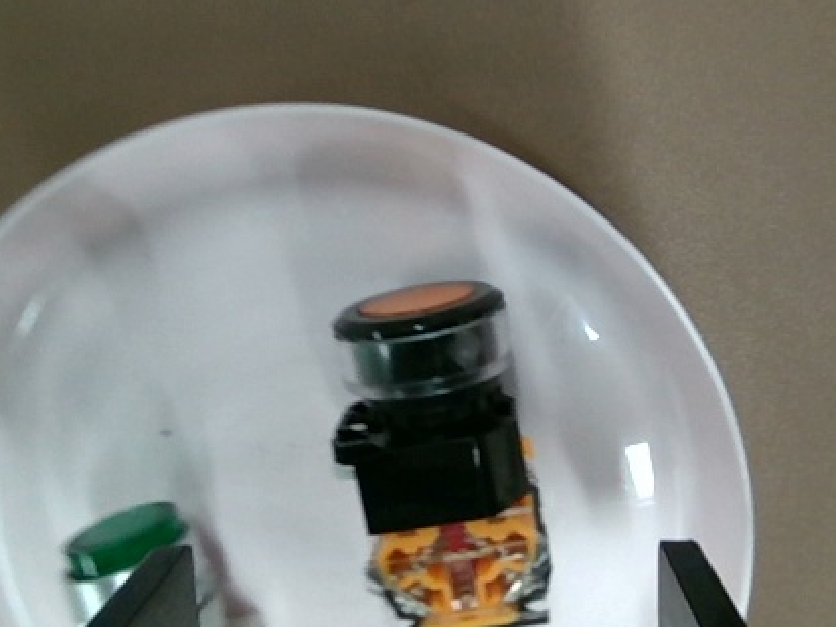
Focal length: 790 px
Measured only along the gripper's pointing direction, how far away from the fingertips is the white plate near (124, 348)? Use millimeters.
Around 16 millimeters.
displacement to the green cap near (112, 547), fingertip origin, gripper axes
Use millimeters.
63 millimeters left, 5 millimeters up, 7 millimeters back.
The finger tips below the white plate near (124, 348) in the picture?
Yes.
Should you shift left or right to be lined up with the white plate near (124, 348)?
Left.
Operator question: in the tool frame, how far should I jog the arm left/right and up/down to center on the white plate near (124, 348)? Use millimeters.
68 millimeters left, 41 millimeters up.
